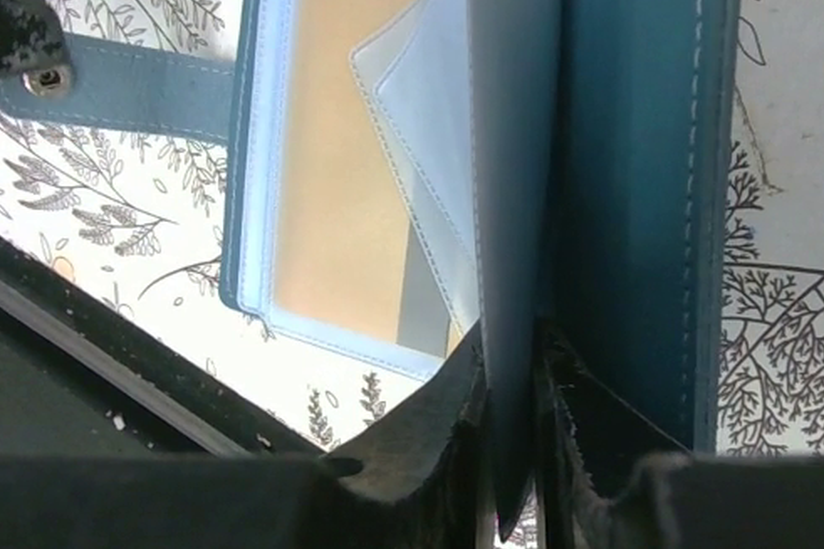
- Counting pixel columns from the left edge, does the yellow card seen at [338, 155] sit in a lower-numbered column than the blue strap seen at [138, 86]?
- No
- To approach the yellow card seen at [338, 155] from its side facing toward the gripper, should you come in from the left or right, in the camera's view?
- Right
